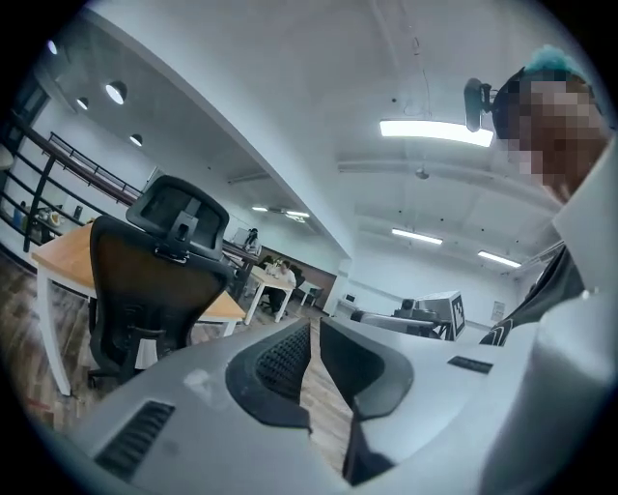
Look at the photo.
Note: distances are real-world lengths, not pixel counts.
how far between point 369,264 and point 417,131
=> 4.0 m
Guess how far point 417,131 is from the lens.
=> 1.0 m
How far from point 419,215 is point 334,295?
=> 3.4 m
